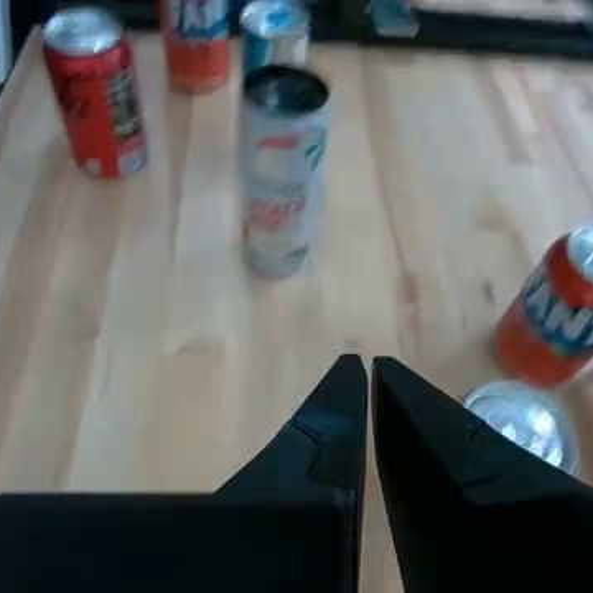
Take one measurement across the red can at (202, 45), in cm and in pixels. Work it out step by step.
True size ≈ 6.1 cm
Edge pixels: (166, 47), (228, 45)
Apparent size = sqrt((228 - 166)^2 + (47 - 45)^2) = 62 px
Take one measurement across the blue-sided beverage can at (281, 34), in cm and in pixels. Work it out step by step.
True size ≈ 4.9 cm
Edge pixels: (245, 37), (309, 32)
Apparent size = sqrt((309 - 245)^2 + (37 - 32)^2) = 64 px
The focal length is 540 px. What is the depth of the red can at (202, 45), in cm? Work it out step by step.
Depth = focal length * true size / apparent size = 540 * 6.1 / 62 = 53.1 cm
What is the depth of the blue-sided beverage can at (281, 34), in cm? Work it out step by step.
Depth = focal length * true size / apparent size = 540 * 4.9 / 64 = 41.3 cm
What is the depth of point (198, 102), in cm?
55.4
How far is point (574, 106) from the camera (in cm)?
63.1
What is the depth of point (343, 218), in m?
0.480
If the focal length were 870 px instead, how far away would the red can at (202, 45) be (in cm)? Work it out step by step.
Depth = focal length * true size / apparent size = 870 * 6.1 / 62 = 85.6 cm
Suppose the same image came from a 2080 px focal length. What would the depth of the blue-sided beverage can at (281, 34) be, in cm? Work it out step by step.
Depth = focal length * true size / apparent size = 2080 * 4.9 / 64 = 159.2 cm
